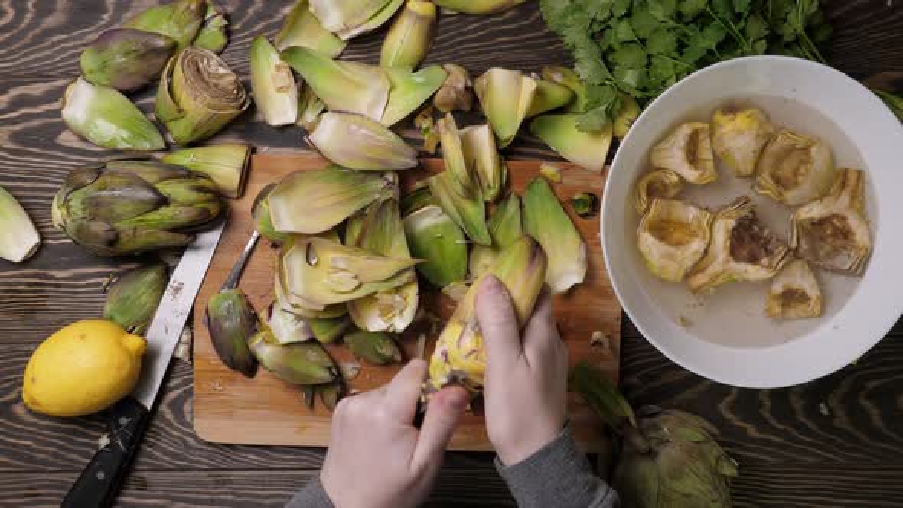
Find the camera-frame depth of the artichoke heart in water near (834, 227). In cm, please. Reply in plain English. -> I'd say 85.5 cm.
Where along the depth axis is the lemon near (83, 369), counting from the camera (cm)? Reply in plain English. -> Roughly 87.8 cm from the viewpoint.
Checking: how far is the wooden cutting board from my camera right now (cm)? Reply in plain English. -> Looks like 92.3 cm.
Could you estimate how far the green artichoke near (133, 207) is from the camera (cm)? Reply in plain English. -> I'd estimate 88.9 cm.
